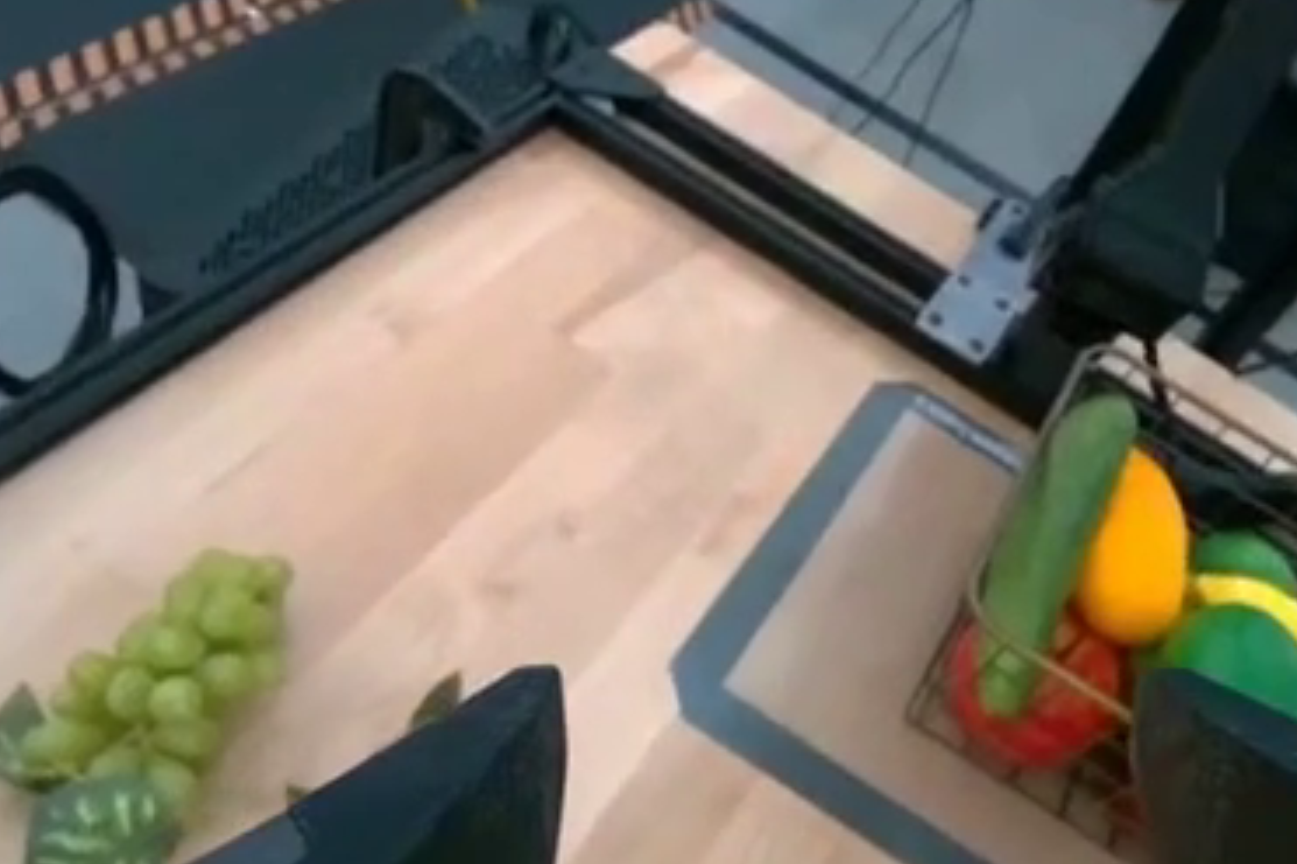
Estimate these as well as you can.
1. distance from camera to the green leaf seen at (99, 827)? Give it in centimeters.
Roughly 38.7 cm from the viewpoint.
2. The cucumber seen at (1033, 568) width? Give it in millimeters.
Something like 38 mm.
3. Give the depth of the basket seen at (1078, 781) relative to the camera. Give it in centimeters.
It's about 57.1 cm away.
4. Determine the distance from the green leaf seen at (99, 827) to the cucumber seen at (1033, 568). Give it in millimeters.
The distance is about 375 mm.
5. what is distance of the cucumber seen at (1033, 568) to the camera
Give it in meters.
0.497 m or so.
